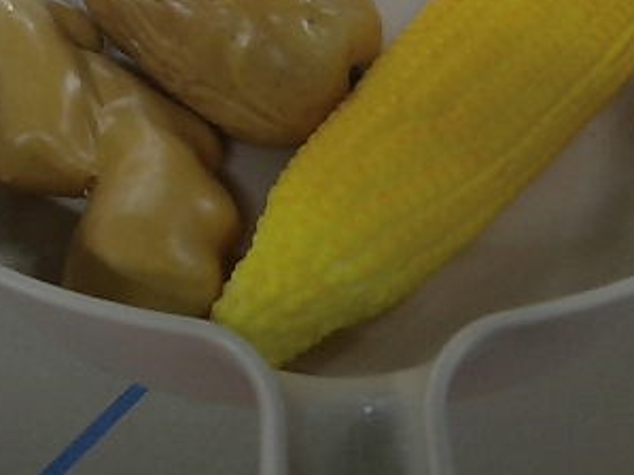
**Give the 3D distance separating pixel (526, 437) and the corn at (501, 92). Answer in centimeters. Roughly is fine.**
35 cm

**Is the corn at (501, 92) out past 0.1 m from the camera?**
yes

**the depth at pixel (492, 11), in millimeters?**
219 mm

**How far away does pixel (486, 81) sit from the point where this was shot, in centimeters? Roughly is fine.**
21 cm

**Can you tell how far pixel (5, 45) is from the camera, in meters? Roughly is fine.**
0.22 m

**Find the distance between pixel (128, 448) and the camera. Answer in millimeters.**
521 mm

